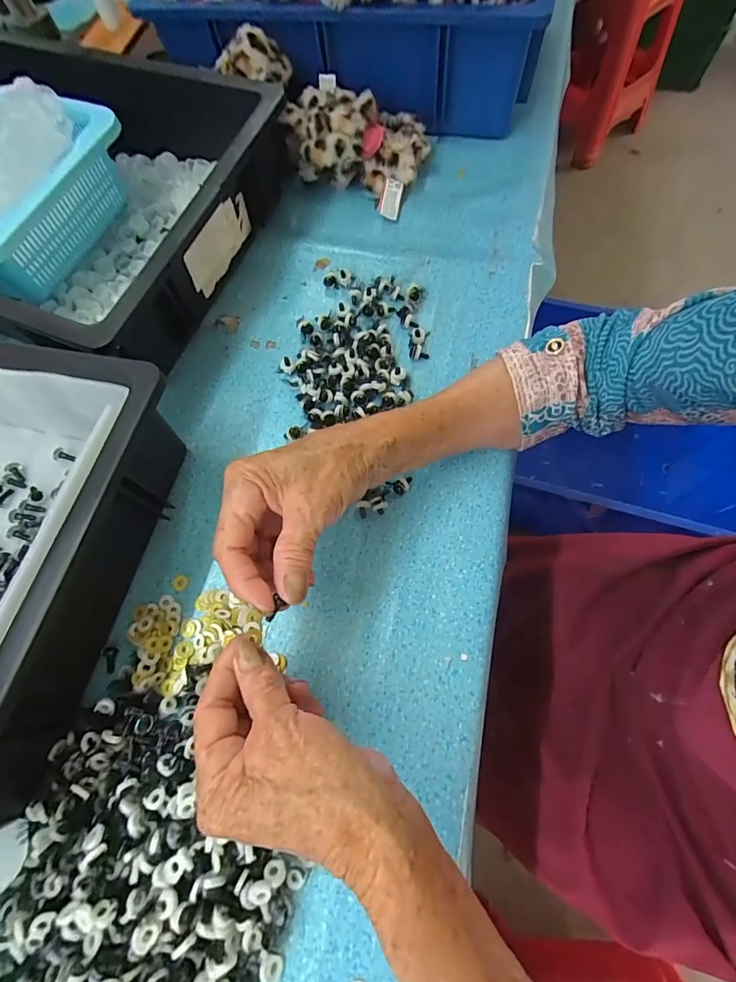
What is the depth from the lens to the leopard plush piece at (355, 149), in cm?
45.0
